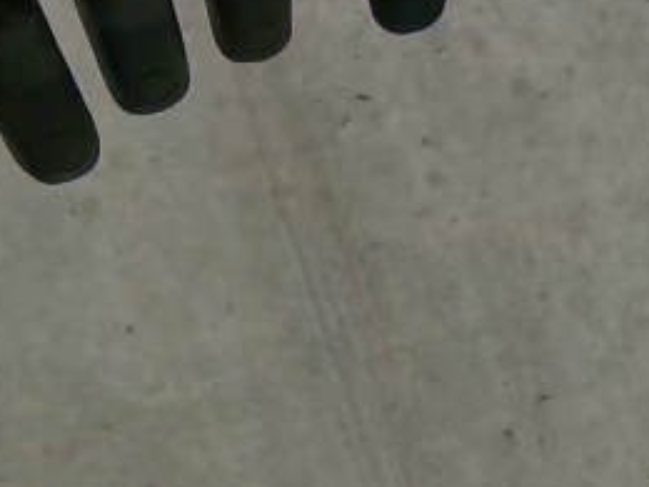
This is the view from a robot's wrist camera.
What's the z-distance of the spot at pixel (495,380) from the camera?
The camera is 73.1 centimetres from the spot at pixel (495,380).
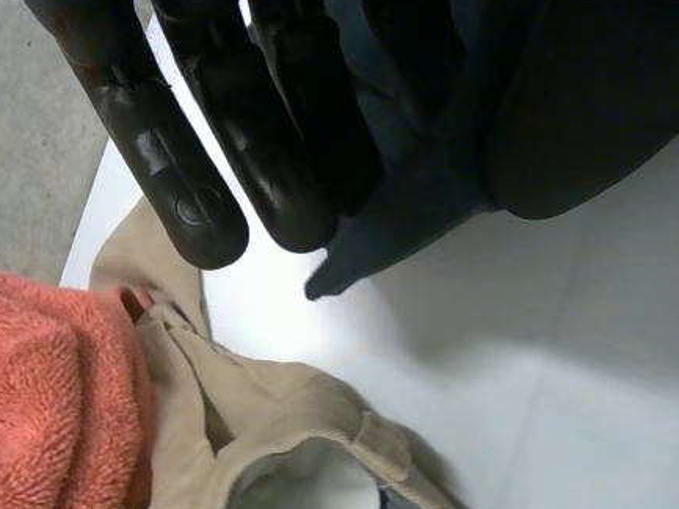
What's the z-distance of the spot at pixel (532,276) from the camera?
The camera is 15.1 centimetres from the spot at pixel (532,276).
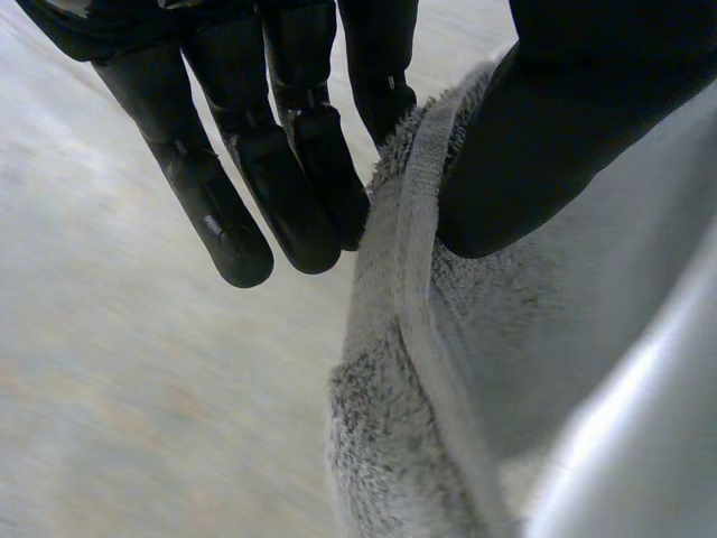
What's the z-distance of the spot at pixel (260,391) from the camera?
The camera is 52.4 centimetres from the spot at pixel (260,391).
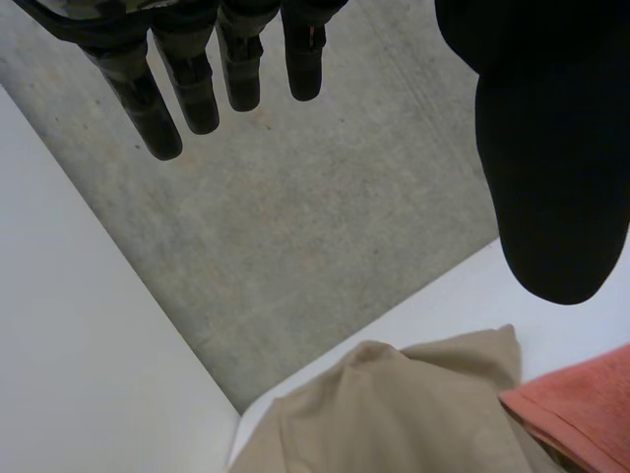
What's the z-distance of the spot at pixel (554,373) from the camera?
The camera is 28.3 centimetres from the spot at pixel (554,373).
